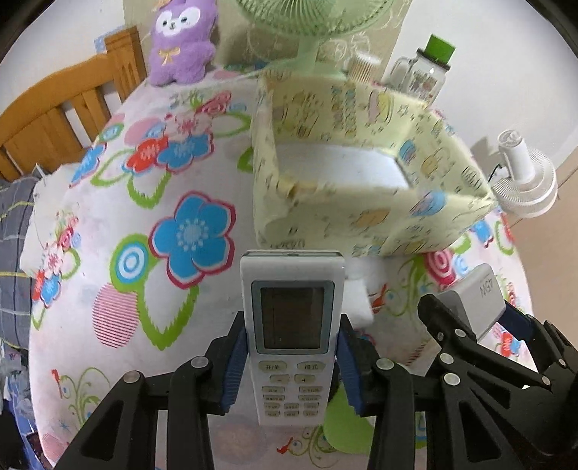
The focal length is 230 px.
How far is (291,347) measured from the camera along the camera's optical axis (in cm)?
9.8

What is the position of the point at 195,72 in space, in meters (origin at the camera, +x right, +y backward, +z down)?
(-0.171, -0.335, -0.309)

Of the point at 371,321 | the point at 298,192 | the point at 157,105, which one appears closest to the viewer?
the point at 298,192

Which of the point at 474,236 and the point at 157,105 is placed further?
the point at 157,105

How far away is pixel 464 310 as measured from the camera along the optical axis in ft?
0.376

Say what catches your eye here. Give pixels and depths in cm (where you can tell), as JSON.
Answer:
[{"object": "grey charger", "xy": [473, 295], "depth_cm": 11.9}, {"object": "white remote", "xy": [292, 334], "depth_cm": 9.7}, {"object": "purple plush", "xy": [184, 41]}, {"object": "yellow printed box", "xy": [363, 220], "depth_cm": 13.6}, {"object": "jar", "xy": [427, 75]}, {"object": "white fan", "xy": [526, 182]}]

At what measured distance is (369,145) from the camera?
0.265 meters

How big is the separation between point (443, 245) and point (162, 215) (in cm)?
28.4

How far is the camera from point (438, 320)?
108 millimetres

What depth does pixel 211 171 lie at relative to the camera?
24.0 cm

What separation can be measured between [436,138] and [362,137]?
89mm

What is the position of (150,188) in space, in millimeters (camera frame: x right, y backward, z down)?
(-151, -221, -54)

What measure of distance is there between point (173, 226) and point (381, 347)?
21.8cm

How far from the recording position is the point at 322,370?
0.100 metres

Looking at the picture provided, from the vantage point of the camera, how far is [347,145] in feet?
0.859

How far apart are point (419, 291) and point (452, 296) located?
0.083 m

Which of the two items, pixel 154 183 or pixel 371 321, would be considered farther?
pixel 154 183

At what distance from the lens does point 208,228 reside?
0.206 metres
